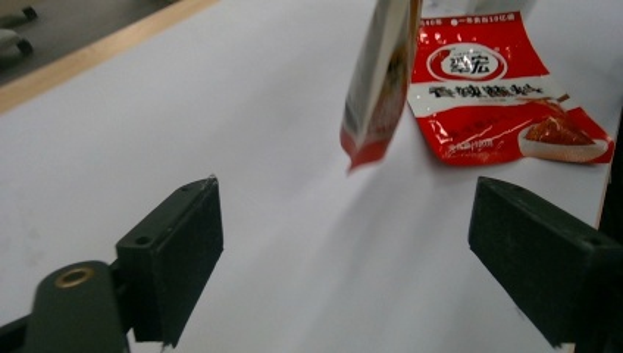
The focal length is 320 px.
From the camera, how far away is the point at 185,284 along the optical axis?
2.95 inches

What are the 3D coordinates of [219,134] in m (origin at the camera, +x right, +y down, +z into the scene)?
(-0.084, -0.038, 0.296)

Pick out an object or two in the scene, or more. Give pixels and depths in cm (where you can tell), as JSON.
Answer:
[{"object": "sachet", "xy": [491, 88], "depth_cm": 32.3}, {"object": "pouch", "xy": [378, 81]}]

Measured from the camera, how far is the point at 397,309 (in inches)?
7.93

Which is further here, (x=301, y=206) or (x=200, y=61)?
(x=200, y=61)

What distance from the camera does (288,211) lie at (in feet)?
0.807

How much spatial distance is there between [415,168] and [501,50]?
20.5cm

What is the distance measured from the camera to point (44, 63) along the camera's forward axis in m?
1.411

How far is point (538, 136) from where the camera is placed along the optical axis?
0.266m

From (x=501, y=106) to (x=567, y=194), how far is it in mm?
92

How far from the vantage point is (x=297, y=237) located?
0.233 meters

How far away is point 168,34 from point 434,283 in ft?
1.355

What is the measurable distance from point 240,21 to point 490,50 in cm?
31.0

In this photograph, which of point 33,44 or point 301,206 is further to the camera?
point 33,44

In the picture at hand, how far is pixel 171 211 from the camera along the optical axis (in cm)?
7.7

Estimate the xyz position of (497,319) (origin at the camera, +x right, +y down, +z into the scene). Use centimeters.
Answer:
(11.6, 9.0, 19.6)

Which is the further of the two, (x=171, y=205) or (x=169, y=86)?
(x=169, y=86)

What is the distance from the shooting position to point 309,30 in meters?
0.405
